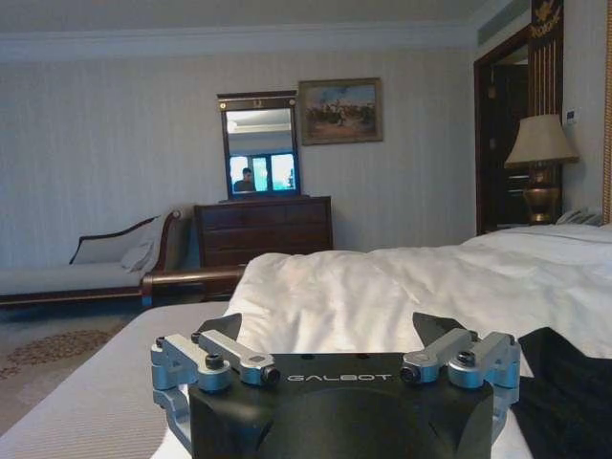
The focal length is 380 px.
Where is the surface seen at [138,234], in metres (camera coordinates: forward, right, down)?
(3.475, -1.568, 0.001)

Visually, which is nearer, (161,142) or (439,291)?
(439,291)

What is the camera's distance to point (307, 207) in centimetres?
321.6

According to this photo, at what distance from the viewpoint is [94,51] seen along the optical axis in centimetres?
338.5

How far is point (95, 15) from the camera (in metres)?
3.056

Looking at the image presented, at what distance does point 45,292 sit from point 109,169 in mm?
1227

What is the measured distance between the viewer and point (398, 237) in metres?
3.792

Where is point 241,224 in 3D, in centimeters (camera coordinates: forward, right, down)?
(318.6, -56.0, -8.7)

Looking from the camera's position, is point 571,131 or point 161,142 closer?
point 571,131

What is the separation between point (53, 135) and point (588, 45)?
4.239m

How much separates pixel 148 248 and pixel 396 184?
7.702ft

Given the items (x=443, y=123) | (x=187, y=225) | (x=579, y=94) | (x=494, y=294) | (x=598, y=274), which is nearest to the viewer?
(x=494, y=294)

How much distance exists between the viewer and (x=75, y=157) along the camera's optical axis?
346.4 cm

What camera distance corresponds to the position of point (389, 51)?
361.1 cm

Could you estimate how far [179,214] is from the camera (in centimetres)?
289.8

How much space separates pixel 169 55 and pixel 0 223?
2.198 m

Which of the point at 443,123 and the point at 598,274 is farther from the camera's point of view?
the point at 443,123

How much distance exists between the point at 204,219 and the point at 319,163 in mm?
1243

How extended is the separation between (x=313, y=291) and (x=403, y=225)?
2857 millimetres

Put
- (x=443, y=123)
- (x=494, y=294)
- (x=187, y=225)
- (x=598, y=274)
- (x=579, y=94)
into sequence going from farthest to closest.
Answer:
(x=443, y=123) > (x=187, y=225) > (x=579, y=94) > (x=598, y=274) > (x=494, y=294)

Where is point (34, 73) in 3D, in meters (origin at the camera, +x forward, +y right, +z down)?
(3.365, -2.454, -1.452)

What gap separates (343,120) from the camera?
3637 millimetres

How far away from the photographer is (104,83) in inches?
134.79
